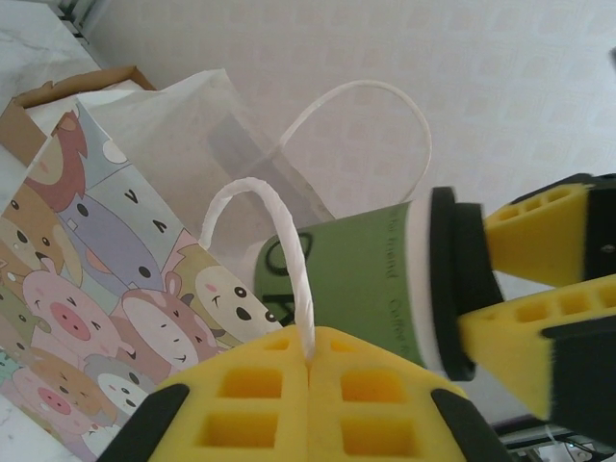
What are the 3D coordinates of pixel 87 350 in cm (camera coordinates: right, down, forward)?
(-12.5, 6.9, 21.3)

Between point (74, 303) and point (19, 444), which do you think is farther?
point (19, 444)

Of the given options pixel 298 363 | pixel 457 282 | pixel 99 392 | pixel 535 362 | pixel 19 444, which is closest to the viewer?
pixel 298 363

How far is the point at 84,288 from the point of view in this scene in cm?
18.5

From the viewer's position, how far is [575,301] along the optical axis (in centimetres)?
12.2

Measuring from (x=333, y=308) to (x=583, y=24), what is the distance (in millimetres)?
480

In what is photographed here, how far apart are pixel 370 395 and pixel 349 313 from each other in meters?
0.085

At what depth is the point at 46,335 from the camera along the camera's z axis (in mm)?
220

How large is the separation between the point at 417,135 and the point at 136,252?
0.453 m

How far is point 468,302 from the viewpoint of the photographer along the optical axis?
147mm

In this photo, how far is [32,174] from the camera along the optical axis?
0.160 meters

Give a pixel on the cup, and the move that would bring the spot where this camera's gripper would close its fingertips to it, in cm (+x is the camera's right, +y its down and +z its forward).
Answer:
[367, 275], offset (2.4, -1.0, 6.2)

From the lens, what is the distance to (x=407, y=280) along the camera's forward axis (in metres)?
0.148

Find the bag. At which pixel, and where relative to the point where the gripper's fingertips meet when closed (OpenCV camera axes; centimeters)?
[106, 261], offset (-9.1, -1.5, 7.3)

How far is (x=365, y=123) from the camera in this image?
54.0 centimetres

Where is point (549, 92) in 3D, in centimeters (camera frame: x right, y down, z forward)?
(29.9, -16.8, 45.9)

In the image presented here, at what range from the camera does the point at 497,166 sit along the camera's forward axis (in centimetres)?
51.1

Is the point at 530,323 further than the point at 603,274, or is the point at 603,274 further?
the point at 603,274
